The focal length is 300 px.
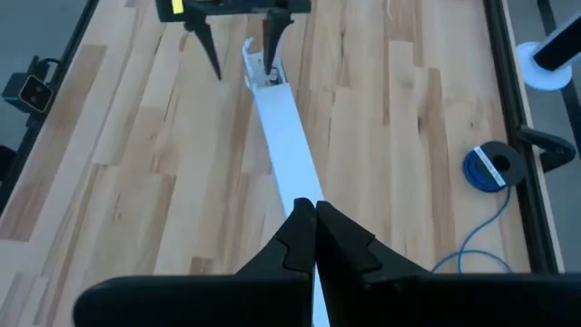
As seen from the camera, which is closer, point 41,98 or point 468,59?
point 41,98

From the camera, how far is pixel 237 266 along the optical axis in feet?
1.256

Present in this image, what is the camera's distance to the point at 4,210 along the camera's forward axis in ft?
1.322

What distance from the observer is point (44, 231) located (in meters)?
0.394

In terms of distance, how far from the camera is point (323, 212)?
0.092 meters

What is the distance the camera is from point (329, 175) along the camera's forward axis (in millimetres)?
430

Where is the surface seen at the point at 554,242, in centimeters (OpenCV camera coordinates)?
(35.5, 10.6, 38.9)

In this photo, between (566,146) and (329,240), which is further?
(566,146)

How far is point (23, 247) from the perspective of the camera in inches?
15.20

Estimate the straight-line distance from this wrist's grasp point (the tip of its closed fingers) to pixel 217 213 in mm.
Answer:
322

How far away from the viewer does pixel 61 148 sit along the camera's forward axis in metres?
0.438

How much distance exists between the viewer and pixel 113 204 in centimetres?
40.9

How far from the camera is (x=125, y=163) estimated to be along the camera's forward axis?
16.99 inches

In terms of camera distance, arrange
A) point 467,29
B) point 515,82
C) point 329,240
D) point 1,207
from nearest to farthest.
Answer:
point 329,240, point 1,207, point 515,82, point 467,29

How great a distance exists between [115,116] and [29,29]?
289mm

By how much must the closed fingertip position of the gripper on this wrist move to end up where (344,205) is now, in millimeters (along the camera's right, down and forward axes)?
(67, 40, 306)

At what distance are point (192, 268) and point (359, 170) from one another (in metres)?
0.268

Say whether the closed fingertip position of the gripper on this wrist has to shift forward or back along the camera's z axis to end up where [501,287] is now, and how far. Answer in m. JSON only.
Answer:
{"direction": "back", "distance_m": 0.075}

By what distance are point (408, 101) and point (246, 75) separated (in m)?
0.270

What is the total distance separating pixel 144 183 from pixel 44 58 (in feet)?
0.902

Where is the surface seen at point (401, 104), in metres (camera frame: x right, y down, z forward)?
(0.182, -0.098, 0.476)

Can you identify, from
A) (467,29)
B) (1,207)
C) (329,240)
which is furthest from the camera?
(467,29)

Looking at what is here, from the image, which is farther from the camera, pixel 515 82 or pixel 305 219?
pixel 515 82

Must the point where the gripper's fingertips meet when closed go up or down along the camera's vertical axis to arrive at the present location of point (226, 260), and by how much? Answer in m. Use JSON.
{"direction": "down", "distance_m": 0.108}

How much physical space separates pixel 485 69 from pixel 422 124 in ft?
0.559

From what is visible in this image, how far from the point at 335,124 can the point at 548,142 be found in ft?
1.003

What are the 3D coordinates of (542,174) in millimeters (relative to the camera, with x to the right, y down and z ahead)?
(370, 16, 425)
